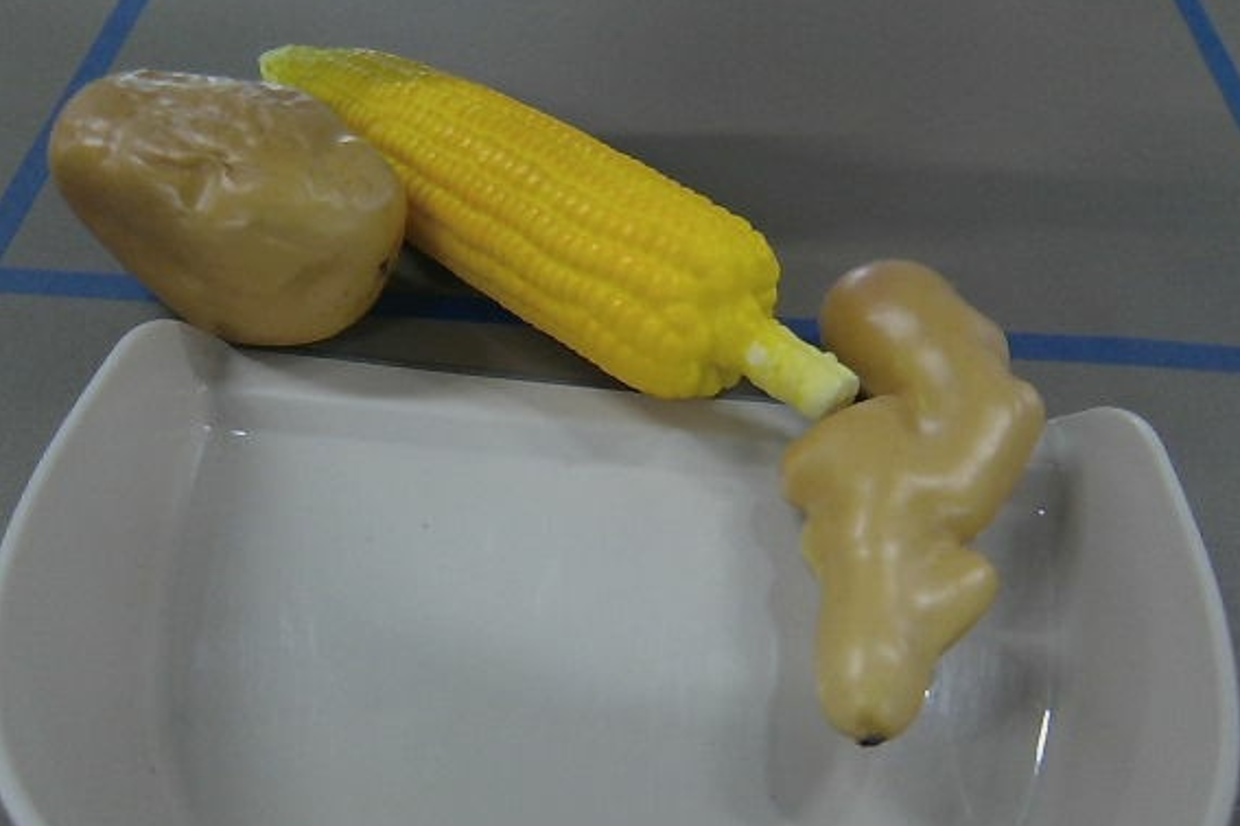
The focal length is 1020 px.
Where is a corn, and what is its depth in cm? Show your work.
Position in the image: (652, 280)
Edge pixels: (508, 310), (606, 144)
Size in the image = sqrt((606 - 508)**2 + (310 - 144)**2) = 193 px
Physical size ~ 4.9 cm
Depth = focal length * physical size / size in the image = 1020 * 4.9 / 193 = 25.9 cm
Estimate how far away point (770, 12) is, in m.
0.377
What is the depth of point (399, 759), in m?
0.210
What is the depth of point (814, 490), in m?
0.224
